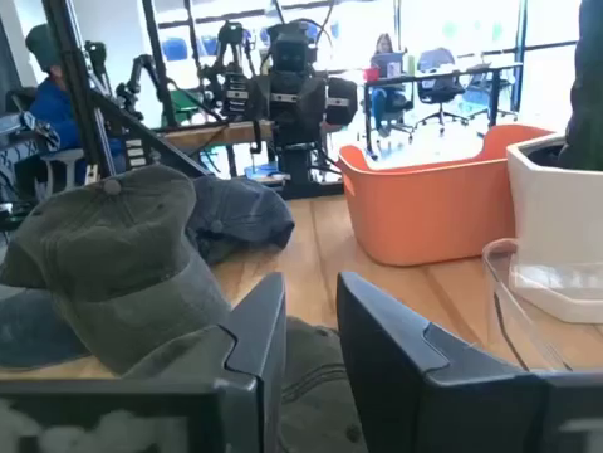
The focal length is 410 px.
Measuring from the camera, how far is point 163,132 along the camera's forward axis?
188.2 centimetres

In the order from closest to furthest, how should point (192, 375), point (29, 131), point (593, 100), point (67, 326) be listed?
point (192, 375) → point (593, 100) → point (67, 326) → point (29, 131)

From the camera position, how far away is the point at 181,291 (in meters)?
0.389

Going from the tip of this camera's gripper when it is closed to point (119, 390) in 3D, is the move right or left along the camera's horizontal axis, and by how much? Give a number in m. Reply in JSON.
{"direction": "left", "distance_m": 0.020}

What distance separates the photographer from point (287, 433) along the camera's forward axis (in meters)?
0.230

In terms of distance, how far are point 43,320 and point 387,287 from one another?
35.5 cm

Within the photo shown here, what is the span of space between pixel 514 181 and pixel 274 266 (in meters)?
0.284

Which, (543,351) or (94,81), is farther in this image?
(94,81)

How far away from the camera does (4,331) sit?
38.9 cm

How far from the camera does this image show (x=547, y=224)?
352mm

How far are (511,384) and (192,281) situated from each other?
1.257 feet

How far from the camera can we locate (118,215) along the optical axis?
1.354ft

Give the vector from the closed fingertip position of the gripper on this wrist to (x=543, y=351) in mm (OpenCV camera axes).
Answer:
(189, 82, 226)

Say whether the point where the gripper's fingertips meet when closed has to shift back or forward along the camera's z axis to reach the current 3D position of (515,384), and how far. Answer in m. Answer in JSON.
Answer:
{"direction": "back", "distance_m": 0.067}

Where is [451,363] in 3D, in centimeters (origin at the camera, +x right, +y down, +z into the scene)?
(2.3, 2.1, 6.3)

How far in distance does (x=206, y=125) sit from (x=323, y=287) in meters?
1.585

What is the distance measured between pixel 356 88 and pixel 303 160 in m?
0.209

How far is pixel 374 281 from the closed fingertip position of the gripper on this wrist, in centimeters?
36.4

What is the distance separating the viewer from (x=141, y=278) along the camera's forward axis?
38.2 cm

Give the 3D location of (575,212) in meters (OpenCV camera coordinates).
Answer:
(0.216, -0.011, 0.330)

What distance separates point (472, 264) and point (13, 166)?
34.54 inches

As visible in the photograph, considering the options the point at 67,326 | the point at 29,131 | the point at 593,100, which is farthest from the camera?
the point at 29,131

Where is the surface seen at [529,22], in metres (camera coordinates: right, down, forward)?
(1.998, -1.793, 3.657)

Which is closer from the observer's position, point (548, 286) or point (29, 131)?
point (548, 286)

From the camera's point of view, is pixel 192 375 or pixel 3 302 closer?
pixel 192 375

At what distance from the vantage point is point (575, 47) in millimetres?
325

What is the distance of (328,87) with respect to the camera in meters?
0.565
